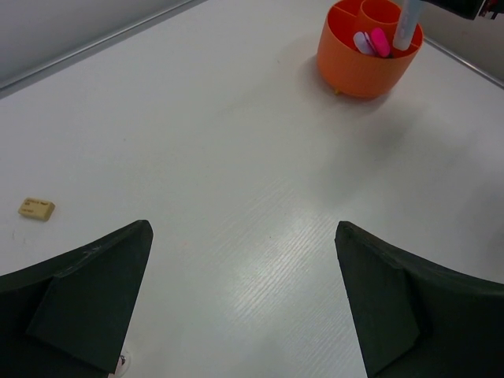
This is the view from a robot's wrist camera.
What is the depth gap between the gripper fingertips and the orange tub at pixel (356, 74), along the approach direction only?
347 millimeters
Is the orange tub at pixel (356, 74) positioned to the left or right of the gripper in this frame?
right
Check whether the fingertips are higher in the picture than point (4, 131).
no
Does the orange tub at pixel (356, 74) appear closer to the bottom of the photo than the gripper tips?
no
